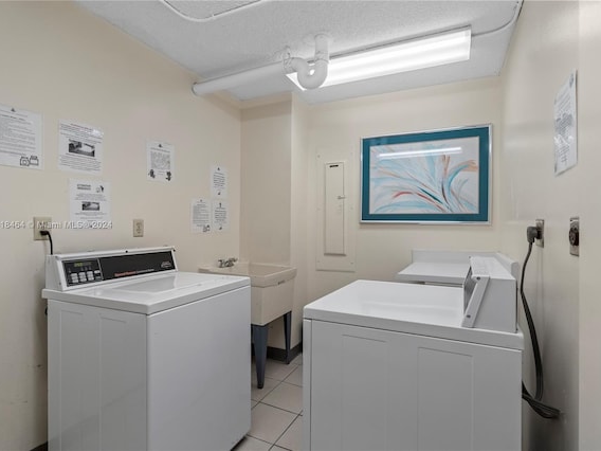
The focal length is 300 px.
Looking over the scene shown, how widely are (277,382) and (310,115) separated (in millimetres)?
2519

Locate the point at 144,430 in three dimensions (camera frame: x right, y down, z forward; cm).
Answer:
(-64, 84, 127)

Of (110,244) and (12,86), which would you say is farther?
(110,244)

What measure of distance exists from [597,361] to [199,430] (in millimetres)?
1586

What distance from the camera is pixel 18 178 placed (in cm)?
153

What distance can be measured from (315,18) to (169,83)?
122cm

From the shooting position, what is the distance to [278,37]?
6.45 feet

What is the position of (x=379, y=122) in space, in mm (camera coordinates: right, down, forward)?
(750, -974, 2787)

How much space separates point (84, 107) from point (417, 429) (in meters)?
2.26

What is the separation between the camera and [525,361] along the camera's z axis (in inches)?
56.6

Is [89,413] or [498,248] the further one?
[498,248]

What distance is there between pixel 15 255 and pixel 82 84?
1.01m

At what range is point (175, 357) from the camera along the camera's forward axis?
53.8 inches

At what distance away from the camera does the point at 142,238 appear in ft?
6.98

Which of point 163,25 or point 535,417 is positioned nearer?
point 535,417

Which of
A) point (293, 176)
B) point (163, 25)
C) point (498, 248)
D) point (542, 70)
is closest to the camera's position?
point (542, 70)

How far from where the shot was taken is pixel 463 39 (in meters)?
1.83

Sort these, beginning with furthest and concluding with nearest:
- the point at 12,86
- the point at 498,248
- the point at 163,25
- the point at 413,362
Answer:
1. the point at 498,248
2. the point at 163,25
3. the point at 12,86
4. the point at 413,362

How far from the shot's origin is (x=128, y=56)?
203 cm

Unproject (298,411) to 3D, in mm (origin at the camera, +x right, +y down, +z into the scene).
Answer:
(-6, 1275, 2056)

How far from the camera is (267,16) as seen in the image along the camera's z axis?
176cm

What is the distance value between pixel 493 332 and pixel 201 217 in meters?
2.31

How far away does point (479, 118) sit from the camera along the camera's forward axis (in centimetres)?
242
